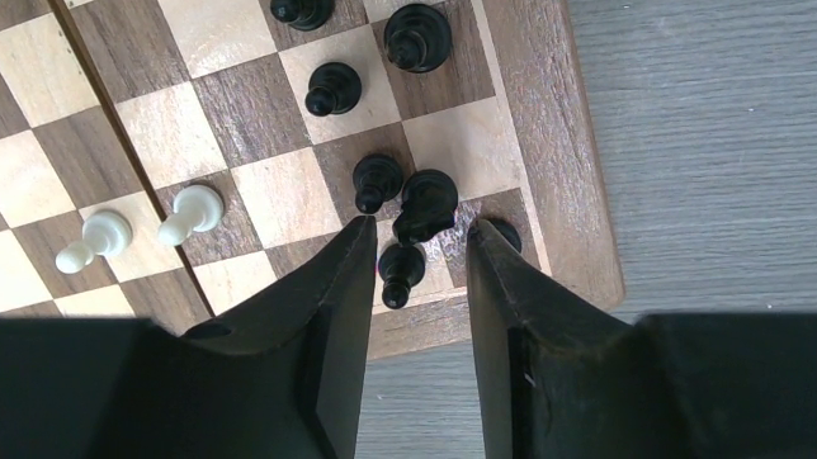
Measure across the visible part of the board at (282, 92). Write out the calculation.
Real size ~ 14.7 cm
Opposite edges: (115, 127), (571, 32)
Apparent size = sqrt((571 - 115)**2 + (127 - 32)**2) = 466 px
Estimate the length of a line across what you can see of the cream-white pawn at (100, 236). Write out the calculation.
Real size ~ 2.4 cm
Opposite edges: (56, 259), (127, 223)
Apparent size = sqrt((127 - 56)**2 + (259 - 223)**2) = 80 px
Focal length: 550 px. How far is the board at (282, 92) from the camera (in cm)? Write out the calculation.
Distance = focal length * real size / apparent size = 550 * 14.7 / 466 = 17.3 cm
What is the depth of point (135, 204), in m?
0.187
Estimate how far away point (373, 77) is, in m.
0.166
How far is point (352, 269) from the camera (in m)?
0.102
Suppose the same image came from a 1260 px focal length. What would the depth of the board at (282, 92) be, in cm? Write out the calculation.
Distance = focal length * real size / apparent size = 1260 * 14.7 / 466 = 39.7 cm
